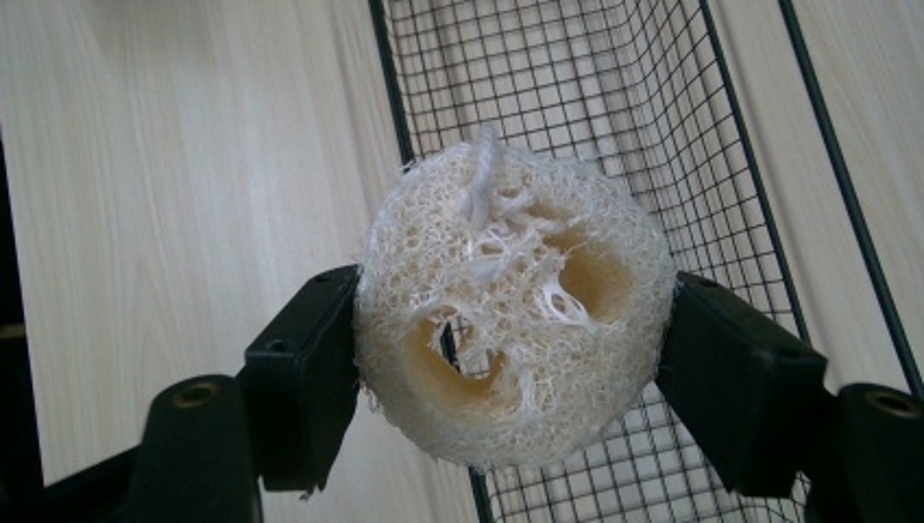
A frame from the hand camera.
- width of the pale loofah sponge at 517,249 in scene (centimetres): 4.8
